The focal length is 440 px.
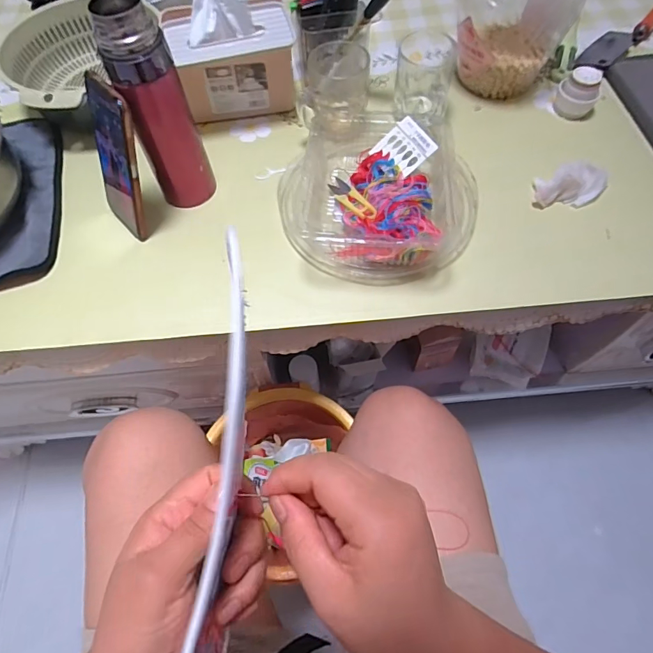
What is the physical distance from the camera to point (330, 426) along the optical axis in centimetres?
67.6

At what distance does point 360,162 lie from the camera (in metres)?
0.558

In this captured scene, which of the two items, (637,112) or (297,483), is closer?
(297,483)

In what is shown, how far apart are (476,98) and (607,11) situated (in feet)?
0.958

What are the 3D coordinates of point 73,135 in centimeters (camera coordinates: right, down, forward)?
(-36.3, -27.3, 62.5)

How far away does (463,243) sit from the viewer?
0.506 metres

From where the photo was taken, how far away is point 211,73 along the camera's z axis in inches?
22.10

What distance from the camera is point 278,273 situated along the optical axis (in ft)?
1.633

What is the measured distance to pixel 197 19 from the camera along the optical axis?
1.770ft

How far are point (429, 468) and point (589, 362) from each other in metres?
0.459

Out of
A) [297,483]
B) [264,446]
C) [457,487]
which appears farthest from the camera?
[264,446]

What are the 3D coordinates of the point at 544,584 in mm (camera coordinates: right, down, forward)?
(487, 579, 978)

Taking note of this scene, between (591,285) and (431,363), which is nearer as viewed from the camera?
(591,285)

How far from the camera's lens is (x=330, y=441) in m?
0.685

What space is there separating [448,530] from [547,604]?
0.786 m

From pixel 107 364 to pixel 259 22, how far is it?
469 mm

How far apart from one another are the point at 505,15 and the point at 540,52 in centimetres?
7.2

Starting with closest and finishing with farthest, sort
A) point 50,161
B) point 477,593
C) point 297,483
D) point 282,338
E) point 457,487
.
1. point 297,483
2. point 477,593
3. point 457,487
4. point 282,338
5. point 50,161

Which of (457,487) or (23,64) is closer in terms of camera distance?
(457,487)

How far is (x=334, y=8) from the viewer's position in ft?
1.915

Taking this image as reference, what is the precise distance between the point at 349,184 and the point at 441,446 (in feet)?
1.086

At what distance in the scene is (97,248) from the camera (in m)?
0.527

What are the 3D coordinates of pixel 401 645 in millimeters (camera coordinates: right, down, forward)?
(34, 146, 201)
